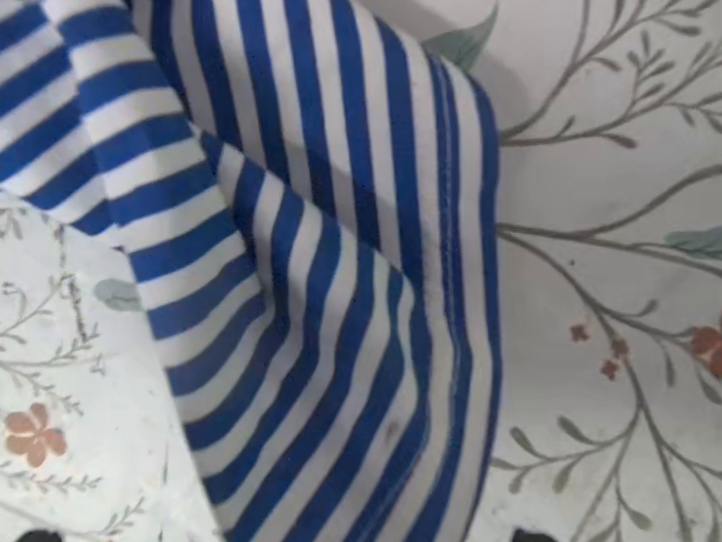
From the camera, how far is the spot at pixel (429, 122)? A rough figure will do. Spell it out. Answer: fourteen centimetres
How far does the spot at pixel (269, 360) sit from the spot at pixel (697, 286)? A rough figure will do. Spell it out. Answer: ten centimetres
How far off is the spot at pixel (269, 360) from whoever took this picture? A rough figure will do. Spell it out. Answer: fourteen centimetres
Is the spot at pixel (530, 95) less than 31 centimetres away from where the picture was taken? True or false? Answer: true
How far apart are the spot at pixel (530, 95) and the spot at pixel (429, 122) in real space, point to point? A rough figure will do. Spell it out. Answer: three centimetres
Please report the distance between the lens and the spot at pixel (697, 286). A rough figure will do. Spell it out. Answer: sixteen centimetres
